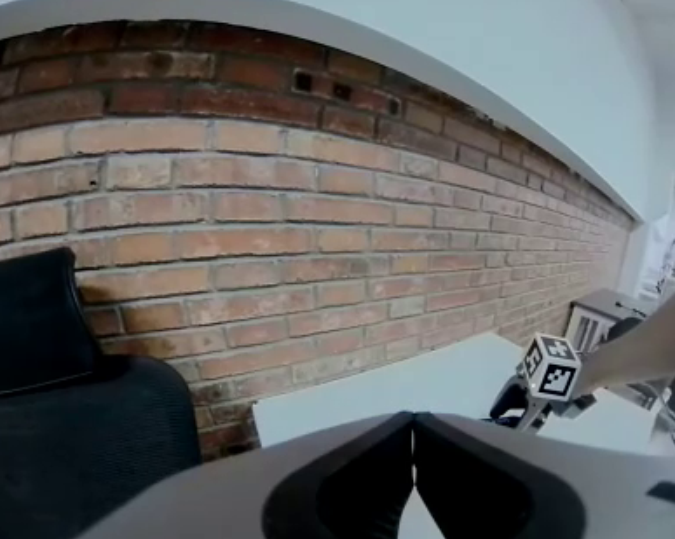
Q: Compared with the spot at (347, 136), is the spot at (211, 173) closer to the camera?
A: Yep.
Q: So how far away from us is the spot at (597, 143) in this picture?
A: Roughly 67.5 cm.
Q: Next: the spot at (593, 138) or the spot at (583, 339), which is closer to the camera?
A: The spot at (593, 138).
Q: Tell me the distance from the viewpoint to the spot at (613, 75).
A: Roughly 65.4 cm.
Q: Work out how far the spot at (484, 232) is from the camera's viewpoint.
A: Roughly 71.5 cm.
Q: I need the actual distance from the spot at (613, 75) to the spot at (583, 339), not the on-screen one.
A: Roughly 152.7 cm.
